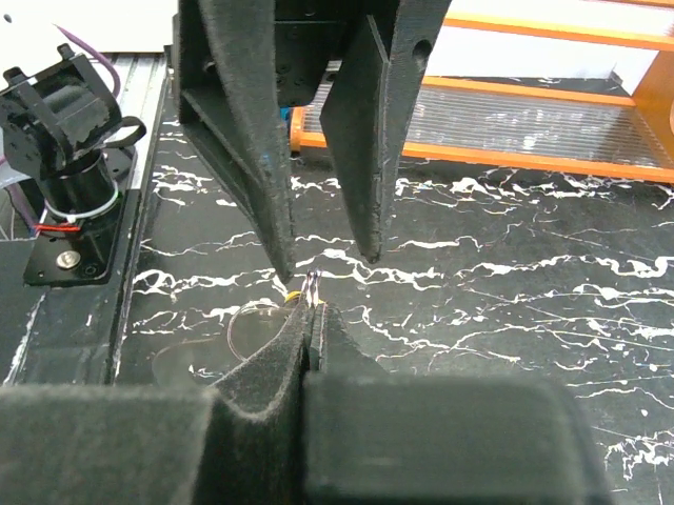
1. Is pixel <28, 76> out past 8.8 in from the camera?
yes
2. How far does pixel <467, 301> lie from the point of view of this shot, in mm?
422 mm
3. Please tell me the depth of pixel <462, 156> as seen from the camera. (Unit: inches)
21.2 in
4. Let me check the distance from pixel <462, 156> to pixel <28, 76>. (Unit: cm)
42.8 cm
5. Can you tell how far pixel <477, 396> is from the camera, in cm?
3.3 cm
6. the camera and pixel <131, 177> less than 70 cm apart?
yes
